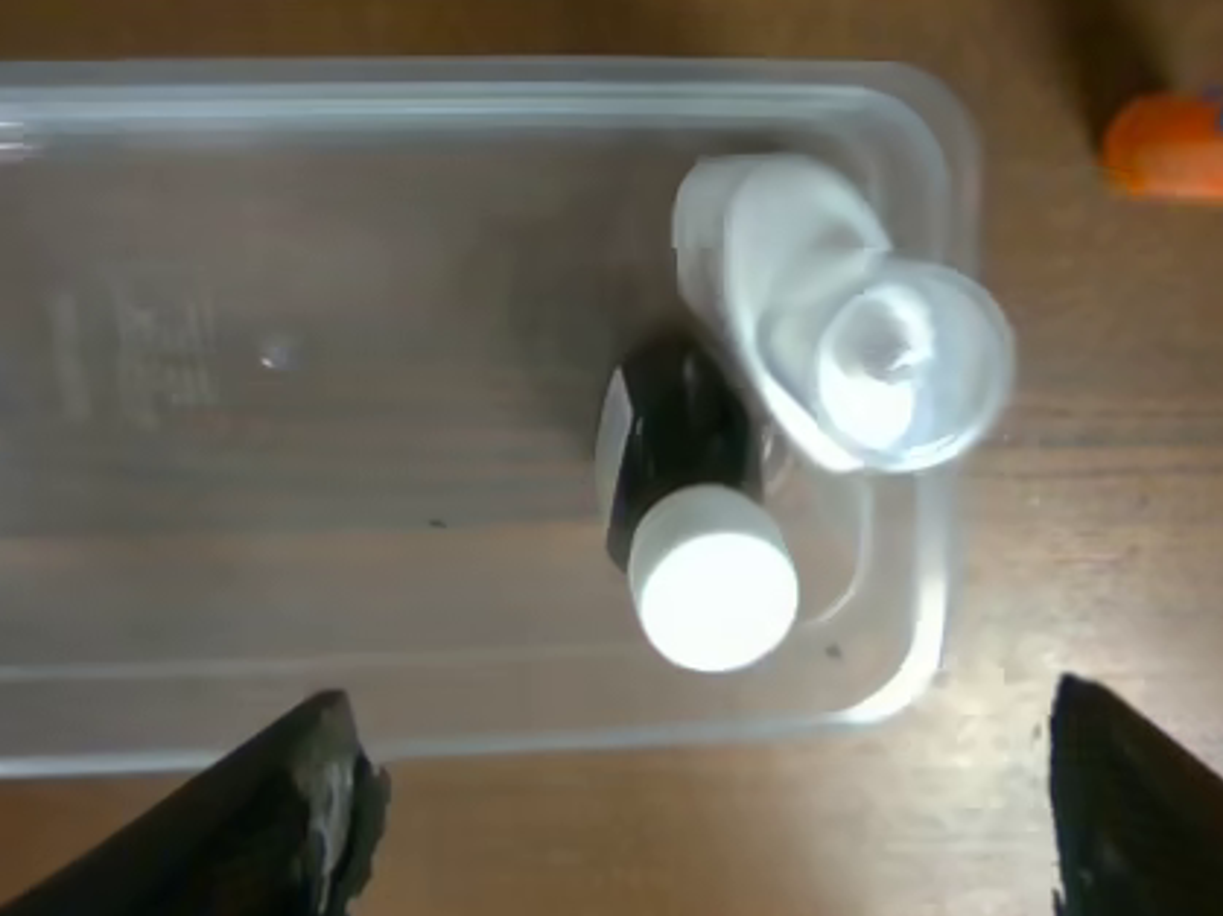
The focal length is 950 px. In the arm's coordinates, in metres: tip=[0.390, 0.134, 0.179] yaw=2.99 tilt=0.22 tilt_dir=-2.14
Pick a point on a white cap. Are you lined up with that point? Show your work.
White cap: pixel (713, 564)
Spot straight below the gripper: (619, 394)
Gap right in the image ≈ 0.016 m
Gap up in the image ≈ -0.016 m
Image right, in the arm's axes = (cos(yaw), sin(yaw)) = (cos(2.99), sin(2.99)) = (-0.989, 0.151)
Image up, in the arm's axes = (-sin(yaw), cos(yaw)) = (-0.151, -0.989)
Move = gap right × image right + gap up × image up = 0.016 × (-0.989, 0.151) + (-0.016) × (-0.151, -0.989) = (-0.013, 0.018) m
Goal = tip + move = (0.390, 0.134) + (-0.013, 0.018) = (0.377, 0.152) m
Distance to move = √((-0.013)² + 0.018²) = 0.022 m
Lined up (within 0.02 m)? 0.022 ≥ 0.02, so no
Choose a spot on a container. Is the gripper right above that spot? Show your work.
Container: pixel (194, 325)
Spot straight below the gripper: (619, 394)
Gap right in the image ≈ -0.118 m
Gap up in the image ≈ 0.013 m
Image right, in the arm's axes = (cos(yaw), sin(yaw)) = (cos(2.99), sin(2.99)) = (-0.989, 0.151)
Image up, in the arm's axes = (-sin(yaw), cos(yaw)) = (-0.151, -0.989)
Move = gap right × image right + gap up × image up = -0.118 × (-0.989, 0.151) + 0.013 × (-0.151, -0.989) = (0.115, -0.031) m
Goal = tip + move = (0.390, 0.134) + (0.115, -0.031) = (0.505, 0.103) m
Distance to move = √(0.115² + (-0.031)²) = 0.119 m
Lined up (within 0.02 m)? 0.119 ≥ 0.02, so no
